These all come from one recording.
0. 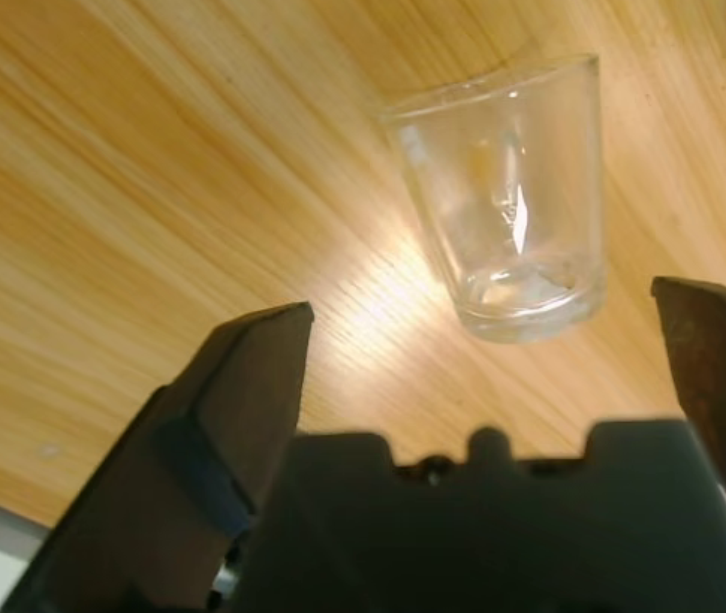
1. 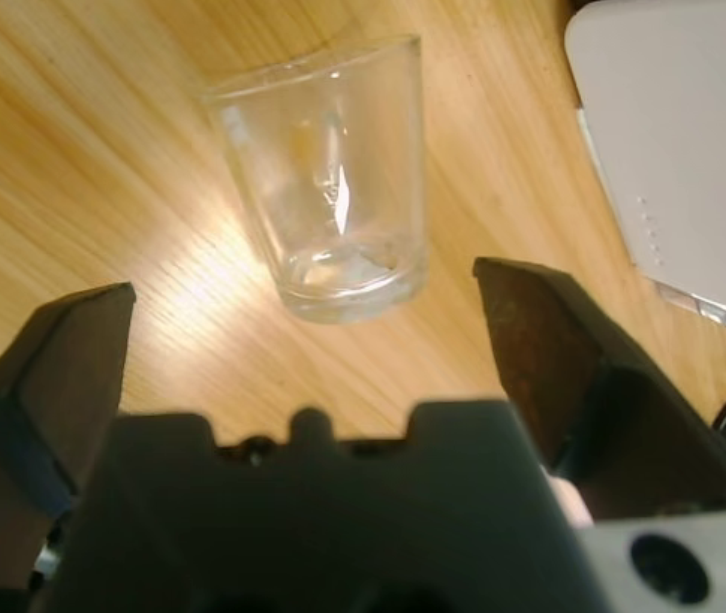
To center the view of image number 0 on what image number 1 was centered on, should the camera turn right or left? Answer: right
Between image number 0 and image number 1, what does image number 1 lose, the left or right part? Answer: left
